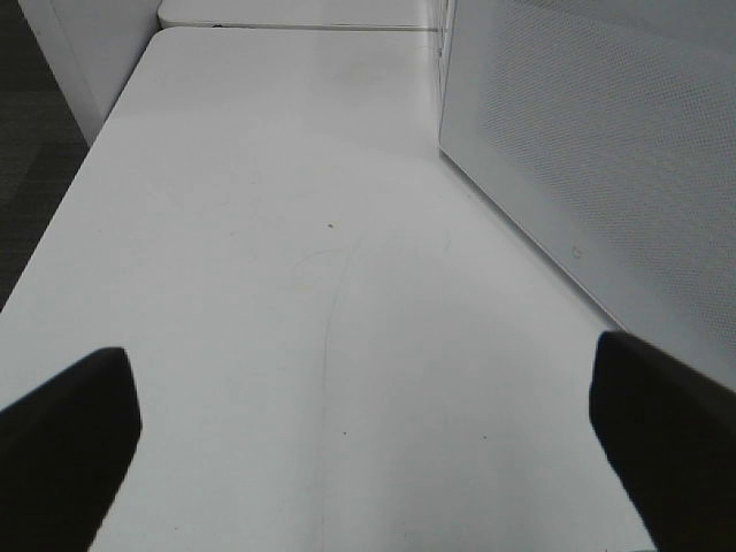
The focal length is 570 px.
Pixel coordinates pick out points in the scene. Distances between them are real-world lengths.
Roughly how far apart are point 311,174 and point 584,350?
0.285 m

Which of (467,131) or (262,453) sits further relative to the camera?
(467,131)

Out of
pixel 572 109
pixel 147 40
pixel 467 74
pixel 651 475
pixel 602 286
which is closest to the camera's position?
pixel 651 475

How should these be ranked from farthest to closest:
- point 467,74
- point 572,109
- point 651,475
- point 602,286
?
point 467,74
point 602,286
point 572,109
point 651,475

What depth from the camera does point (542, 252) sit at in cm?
47.6

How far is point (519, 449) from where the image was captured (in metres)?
0.368

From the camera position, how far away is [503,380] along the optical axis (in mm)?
400

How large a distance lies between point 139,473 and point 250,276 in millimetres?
163

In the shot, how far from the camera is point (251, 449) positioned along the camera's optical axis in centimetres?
37.0

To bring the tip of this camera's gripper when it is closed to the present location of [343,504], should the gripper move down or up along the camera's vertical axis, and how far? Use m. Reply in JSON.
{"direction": "down", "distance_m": 0.122}

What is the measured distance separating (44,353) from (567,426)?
1.219 feet

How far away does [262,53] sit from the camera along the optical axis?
26.69 inches

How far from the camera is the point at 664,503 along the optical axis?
9.8cm

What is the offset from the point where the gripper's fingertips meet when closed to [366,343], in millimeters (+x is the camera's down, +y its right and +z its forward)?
(37, 0, 299)

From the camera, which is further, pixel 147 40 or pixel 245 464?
pixel 147 40

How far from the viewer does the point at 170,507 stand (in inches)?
13.67

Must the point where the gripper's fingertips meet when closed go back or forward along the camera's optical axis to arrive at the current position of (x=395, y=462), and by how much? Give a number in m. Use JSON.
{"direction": "forward", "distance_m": 0.242}

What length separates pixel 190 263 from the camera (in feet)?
1.542

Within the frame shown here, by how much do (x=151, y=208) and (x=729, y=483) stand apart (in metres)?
0.501

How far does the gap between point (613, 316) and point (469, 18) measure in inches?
9.71

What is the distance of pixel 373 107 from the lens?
0.607m

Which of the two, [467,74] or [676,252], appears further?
[467,74]

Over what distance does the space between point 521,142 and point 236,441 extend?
297 millimetres

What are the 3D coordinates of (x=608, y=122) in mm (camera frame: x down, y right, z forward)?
(-79, 150, 352)

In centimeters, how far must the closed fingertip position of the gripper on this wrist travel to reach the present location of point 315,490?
26.1

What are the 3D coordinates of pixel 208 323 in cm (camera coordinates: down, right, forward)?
(5.5, -11.9, 43.2)

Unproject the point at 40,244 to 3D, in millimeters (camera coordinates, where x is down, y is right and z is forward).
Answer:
(-5, -275, 486)
